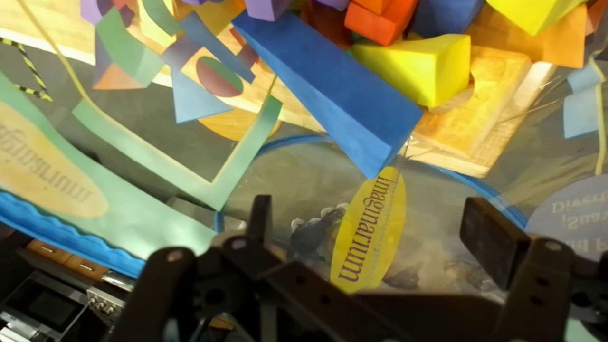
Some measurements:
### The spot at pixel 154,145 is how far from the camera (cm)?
about 22.6 centimeters

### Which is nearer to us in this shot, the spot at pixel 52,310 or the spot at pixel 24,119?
the spot at pixel 24,119

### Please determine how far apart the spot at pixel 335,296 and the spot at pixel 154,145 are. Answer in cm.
about 18.2 centimeters

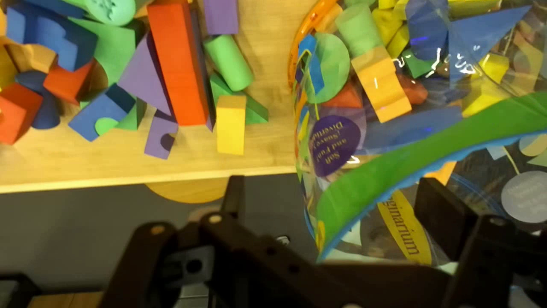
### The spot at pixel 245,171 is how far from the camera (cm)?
about 56.7 centimeters

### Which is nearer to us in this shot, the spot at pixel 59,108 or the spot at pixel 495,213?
the spot at pixel 495,213

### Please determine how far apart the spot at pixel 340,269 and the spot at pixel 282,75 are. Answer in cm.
about 38.8 centimeters

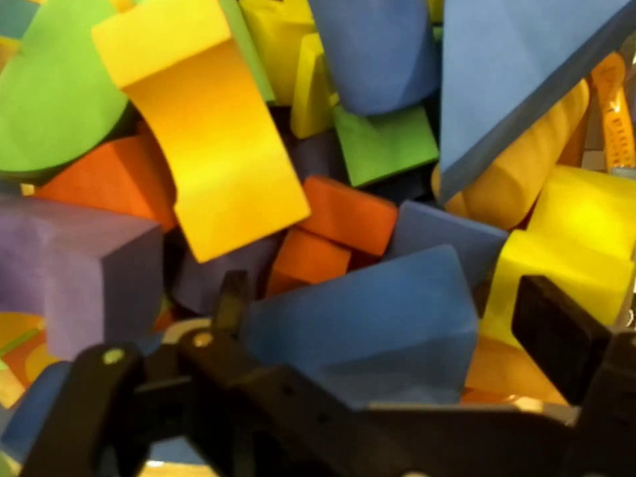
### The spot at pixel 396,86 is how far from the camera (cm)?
about 15.7 centimeters

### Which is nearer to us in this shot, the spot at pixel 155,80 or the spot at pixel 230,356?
the spot at pixel 230,356

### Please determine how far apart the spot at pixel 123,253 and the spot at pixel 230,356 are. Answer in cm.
about 6.3 centimeters

